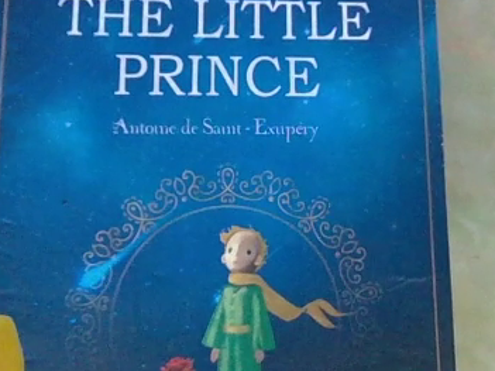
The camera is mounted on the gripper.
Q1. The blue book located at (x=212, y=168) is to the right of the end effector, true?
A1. No.

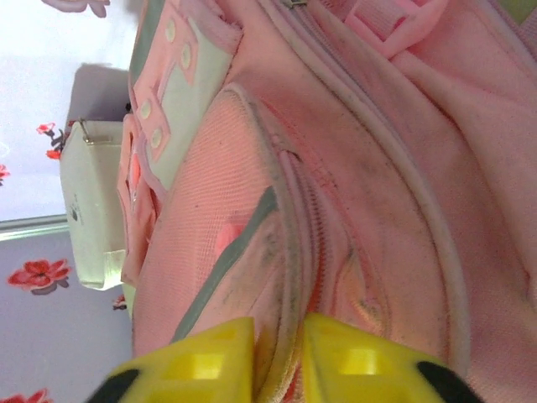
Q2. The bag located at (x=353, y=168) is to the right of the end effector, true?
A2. Yes.

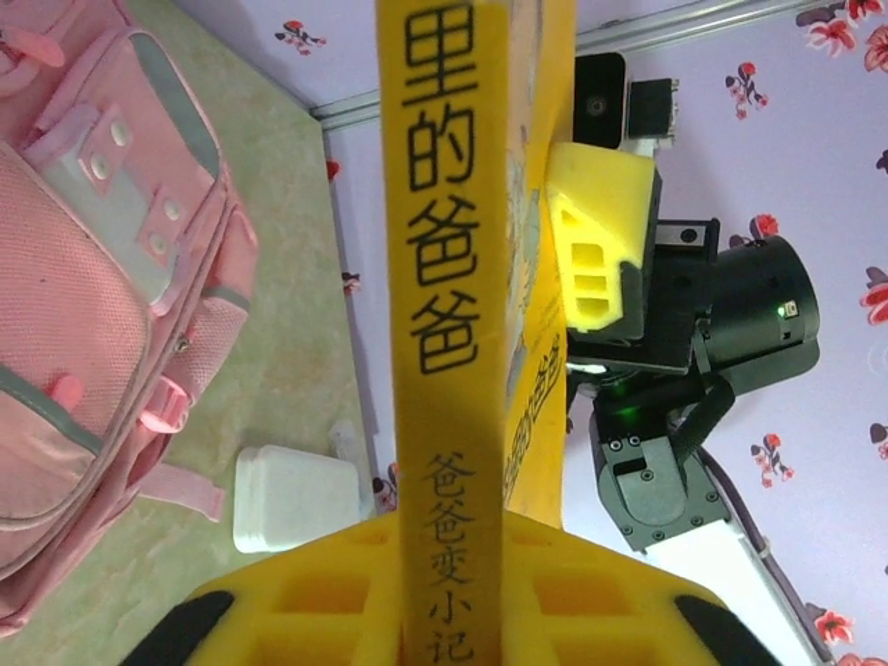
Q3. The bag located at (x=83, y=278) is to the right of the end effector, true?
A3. No.

